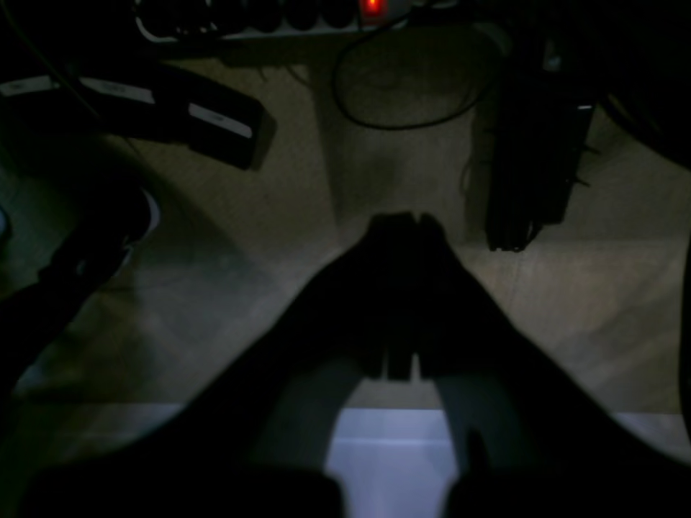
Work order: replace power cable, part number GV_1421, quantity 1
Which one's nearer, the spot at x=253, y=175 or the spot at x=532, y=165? the spot at x=532, y=165
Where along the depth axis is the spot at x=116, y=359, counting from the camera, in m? 1.154 m
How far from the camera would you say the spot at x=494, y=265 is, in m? 0.740 m
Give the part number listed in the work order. The part number listed is GV_1421.
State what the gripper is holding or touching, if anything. Nothing that can be seen
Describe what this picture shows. A dim view of a floor with dark gripper jaws at the bottom, black objects and cables around the edges, and a strip with a glowing red light at the top.
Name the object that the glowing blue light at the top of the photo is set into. The glowing light at the top is red, not blue, and it's set into what looks like a power strip.
